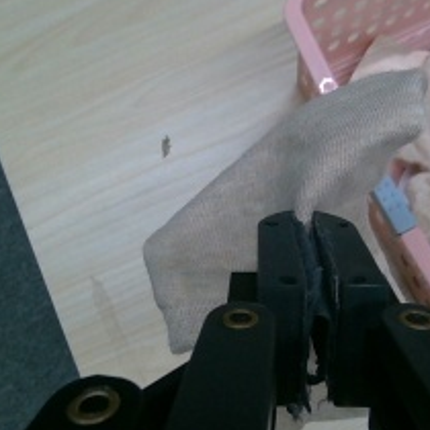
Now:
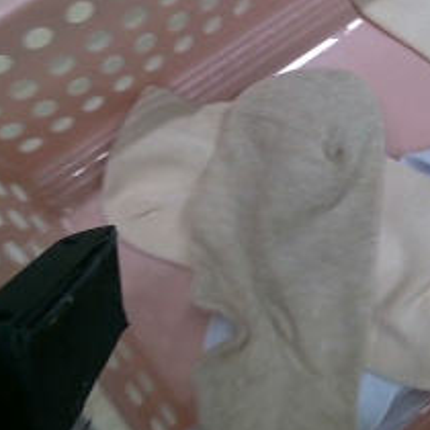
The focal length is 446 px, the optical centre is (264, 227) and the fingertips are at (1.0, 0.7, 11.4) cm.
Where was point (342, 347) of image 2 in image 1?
out of view
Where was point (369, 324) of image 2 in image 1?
out of view
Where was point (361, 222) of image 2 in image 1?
out of view
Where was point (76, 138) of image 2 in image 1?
[336, 57]
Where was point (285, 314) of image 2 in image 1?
out of view
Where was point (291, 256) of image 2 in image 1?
out of view
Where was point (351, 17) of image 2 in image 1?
out of view
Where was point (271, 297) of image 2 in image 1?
out of view
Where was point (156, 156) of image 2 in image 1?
[381, 75]
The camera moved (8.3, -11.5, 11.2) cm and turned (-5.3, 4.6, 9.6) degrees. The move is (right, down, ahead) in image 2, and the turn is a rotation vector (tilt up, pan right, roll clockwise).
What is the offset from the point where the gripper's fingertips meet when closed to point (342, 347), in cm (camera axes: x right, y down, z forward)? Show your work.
Same point in image 1: out of view, so can't triangulate
Estimated depth ≈ 17.6 cm
Right of the camera = (x − centre x) × depth ÷ focal length = (342 − 264) × 17.6 ÷ 446 = 3.1 cm
Down from the camera = (y − centre y) × depth ÷ focal length = (347 − 227) × 17.6 ÷ 446 = 4.7 cm
From the fingertips = (right, down, depth) − fingertips = (3.1, 4.7, 17.6) − (1.0, 0.7, 11.4) = (2.1, 4.0, 6.2) cm
Between the fingers? no
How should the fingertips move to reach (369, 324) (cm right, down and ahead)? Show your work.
Same point in image 1: out of view, so can't triangulate
Estimated depth ≈ 17.7 cm
Right of the camera = (x − centre x) × depth ÷ focal length = (369 − 264) × 17.7 ÷ 446 = 4.2 cm
Down from the camera = (y − centre y) × depth ÷ focal length = (324 − 227) × 17.7 ÷ 446 = 3.8 cm
From the fingertips = (right, down, depth) − fingertips = (4.2, 3.8, 17.7) − (1.0, 0.7, 11.4) = (3.2, 3.1, 6.3) cm
Between the fingers? no
